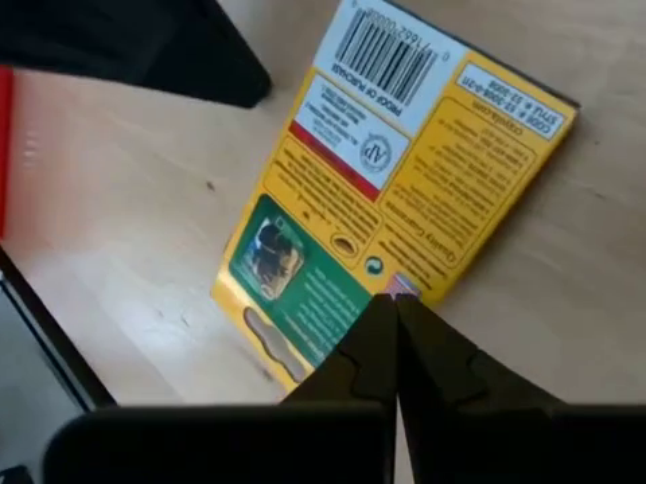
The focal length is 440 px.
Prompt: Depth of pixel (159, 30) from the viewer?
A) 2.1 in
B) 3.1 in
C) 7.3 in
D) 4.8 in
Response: D)

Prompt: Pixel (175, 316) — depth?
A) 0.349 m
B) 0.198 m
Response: B)

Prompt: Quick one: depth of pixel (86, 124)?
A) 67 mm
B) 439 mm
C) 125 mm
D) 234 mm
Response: D)

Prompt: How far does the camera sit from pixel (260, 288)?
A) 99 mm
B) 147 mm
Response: B)

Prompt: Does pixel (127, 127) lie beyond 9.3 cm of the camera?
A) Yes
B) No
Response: A)

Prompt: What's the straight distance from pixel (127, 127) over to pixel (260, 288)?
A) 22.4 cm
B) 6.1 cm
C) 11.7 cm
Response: C)

